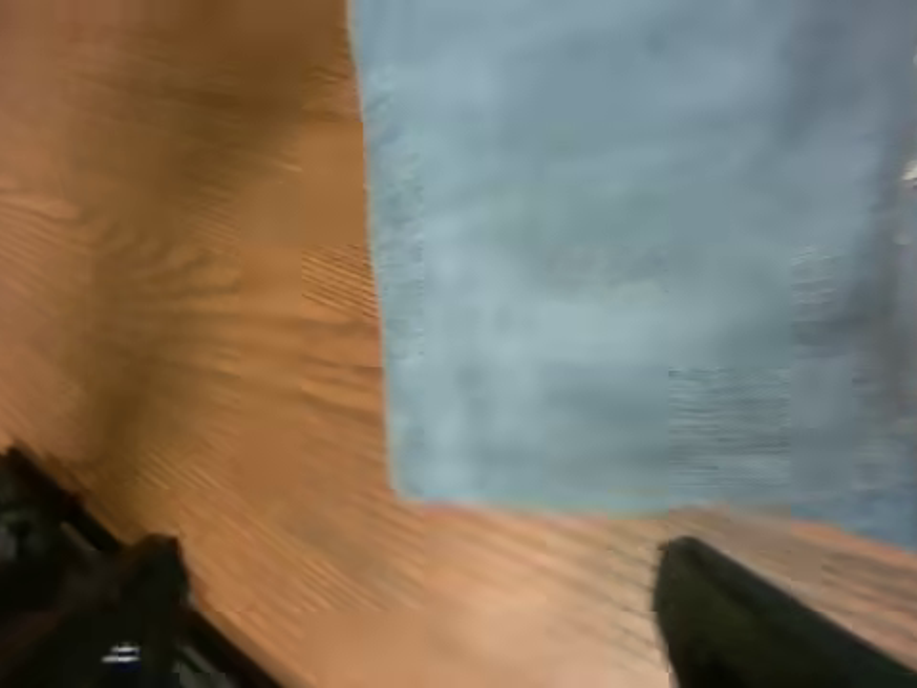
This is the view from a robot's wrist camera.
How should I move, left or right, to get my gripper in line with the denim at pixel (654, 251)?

Right, that's it.

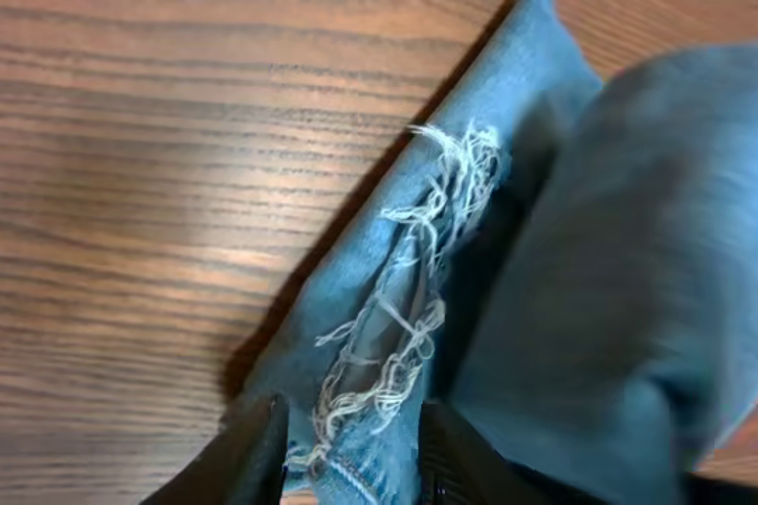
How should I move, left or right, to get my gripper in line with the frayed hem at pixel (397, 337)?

Right, that's it.

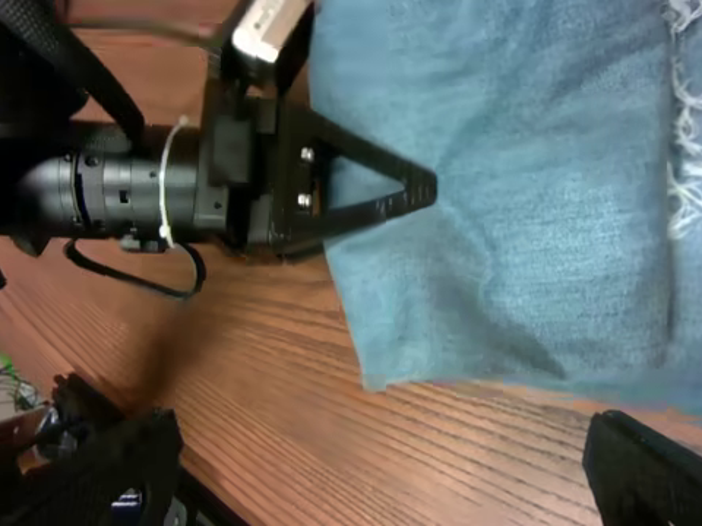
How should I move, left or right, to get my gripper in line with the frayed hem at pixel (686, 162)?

Right, that's it.

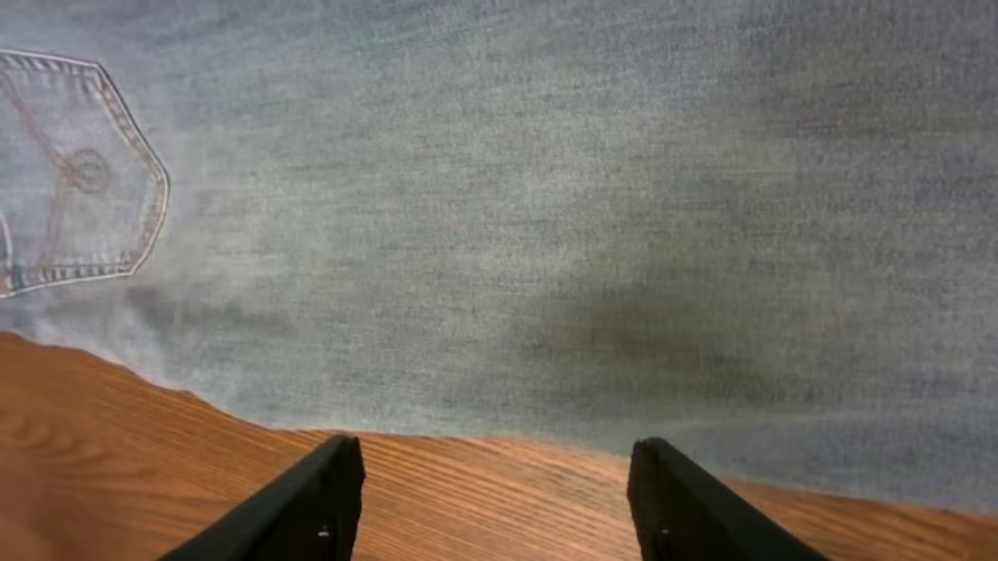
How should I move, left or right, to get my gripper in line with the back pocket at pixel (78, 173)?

Left, that's it.

